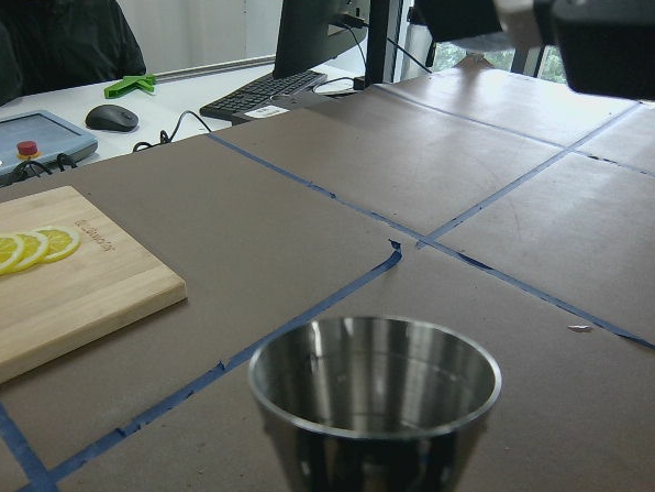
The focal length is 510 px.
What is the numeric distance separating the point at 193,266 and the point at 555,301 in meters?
0.334

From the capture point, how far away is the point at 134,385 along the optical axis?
35.4cm

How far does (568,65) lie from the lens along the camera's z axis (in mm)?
133

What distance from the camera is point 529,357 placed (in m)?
0.403

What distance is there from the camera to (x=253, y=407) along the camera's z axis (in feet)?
1.129

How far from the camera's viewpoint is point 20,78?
3.769ft

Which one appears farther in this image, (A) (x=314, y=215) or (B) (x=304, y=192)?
(B) (x=304, y=192)

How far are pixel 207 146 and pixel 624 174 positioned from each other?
594 mm

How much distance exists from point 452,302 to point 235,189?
0.978 ft

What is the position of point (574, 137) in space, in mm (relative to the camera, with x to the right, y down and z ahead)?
(410, -181, 855)

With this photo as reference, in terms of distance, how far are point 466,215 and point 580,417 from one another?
0.289 metres

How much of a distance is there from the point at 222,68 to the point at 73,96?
435 mm

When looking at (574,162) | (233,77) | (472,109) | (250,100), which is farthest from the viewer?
(233,77)

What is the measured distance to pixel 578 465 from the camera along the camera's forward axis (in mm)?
322

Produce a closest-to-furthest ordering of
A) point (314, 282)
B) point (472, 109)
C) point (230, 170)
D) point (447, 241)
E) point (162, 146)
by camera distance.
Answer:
point (314, 282)
point (447, 241)
point (230, 170)
point (162, 146)
point (472, 109)

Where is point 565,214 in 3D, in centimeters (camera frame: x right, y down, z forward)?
(28.5, -3.8, 61.7)

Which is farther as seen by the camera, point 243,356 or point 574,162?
point 574,162

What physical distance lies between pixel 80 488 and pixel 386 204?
429 mm

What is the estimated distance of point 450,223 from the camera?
0.578 m

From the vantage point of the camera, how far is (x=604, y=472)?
12.56 inches

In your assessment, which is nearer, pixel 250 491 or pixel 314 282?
pixel 250 491

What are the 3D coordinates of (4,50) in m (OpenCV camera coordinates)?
(-0.690, -0.419, 1.079)

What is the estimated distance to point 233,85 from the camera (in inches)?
53.03
